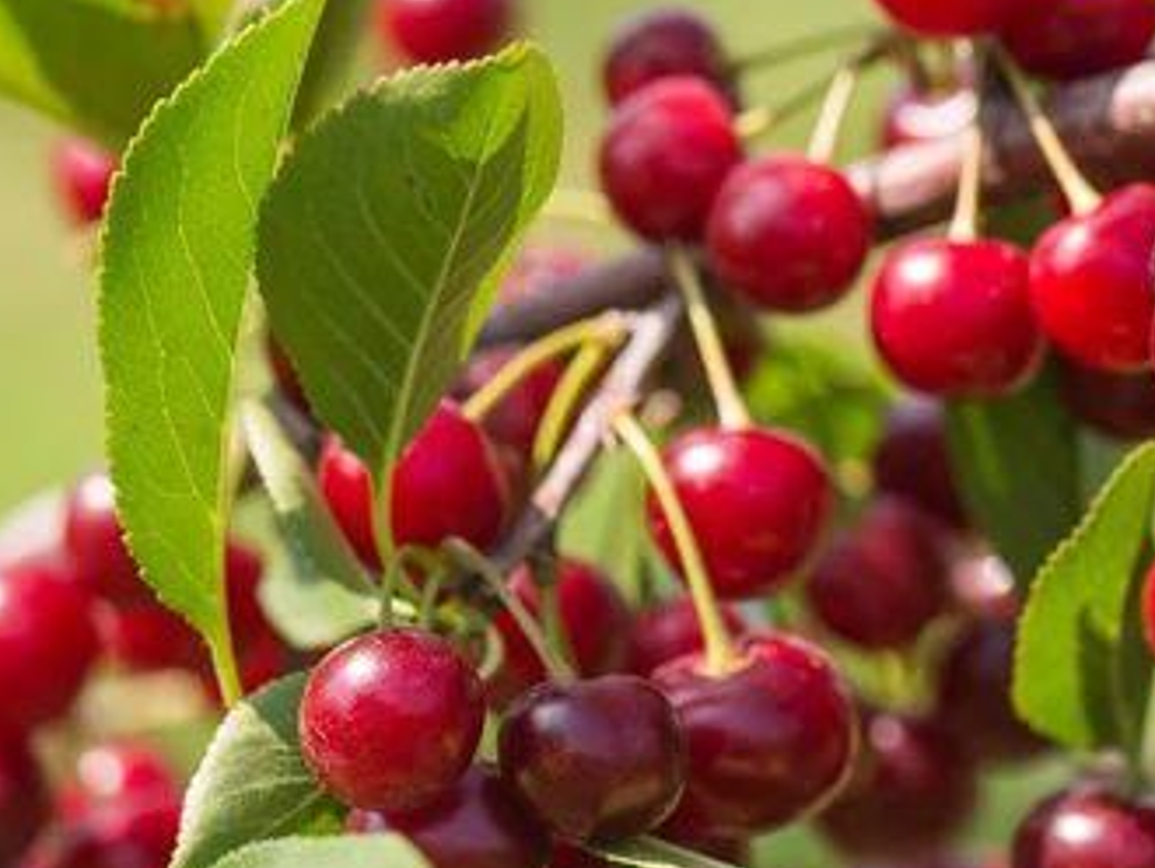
I'm curious how wide the cherry at pixel (761,736) is. Tell me briefly.
Answer: Just about 0.020 m.
what's the real distance the cherry stem at pixel (684,547) to the green leaf at pixel (194,292)
Answer in a sentence.
Answer: My estimate is 0.060 m.
